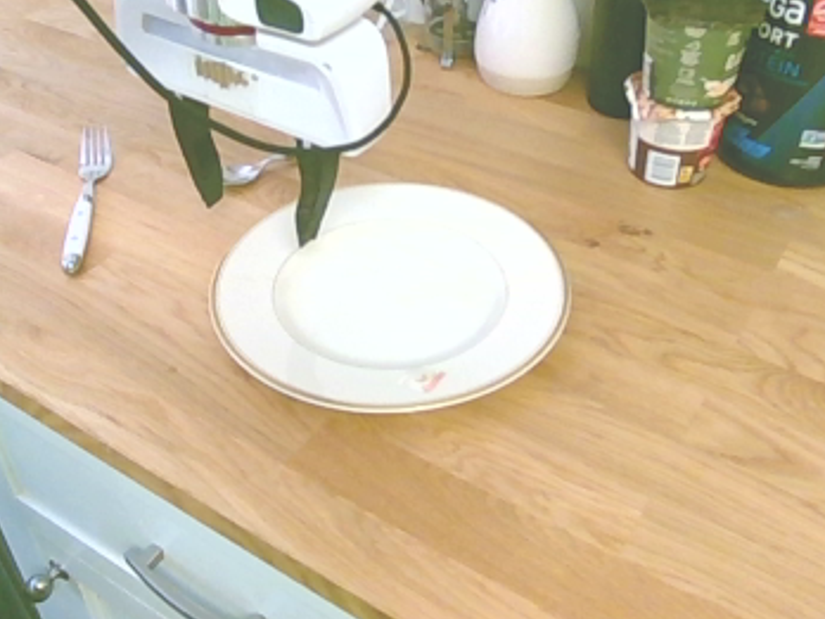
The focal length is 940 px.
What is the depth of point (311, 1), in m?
0.504
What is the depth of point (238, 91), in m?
0.588
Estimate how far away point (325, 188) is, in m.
0.627
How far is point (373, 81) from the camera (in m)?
0.545
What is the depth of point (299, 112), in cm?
56.8
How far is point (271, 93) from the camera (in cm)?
57.2
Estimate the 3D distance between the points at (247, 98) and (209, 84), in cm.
3.1
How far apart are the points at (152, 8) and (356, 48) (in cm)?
15.0
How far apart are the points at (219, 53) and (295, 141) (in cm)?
7.1
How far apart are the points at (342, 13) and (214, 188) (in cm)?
21.3
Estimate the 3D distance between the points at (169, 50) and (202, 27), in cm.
5.8
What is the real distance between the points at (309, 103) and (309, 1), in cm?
7.1
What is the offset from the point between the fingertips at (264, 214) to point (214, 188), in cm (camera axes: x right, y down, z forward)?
-3.7, -1.9, 0.6
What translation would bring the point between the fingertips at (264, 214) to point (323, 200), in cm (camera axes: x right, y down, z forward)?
4.6, -0.7, -4.0
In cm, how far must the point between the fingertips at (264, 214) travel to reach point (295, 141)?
9.5
